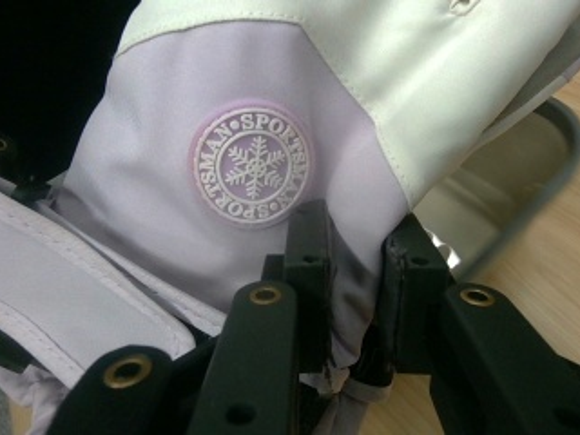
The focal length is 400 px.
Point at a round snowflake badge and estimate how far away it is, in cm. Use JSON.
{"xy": [252, 173], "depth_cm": 9.5}
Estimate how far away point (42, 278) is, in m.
0.103
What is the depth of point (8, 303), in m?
0.110
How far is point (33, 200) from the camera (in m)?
0.103
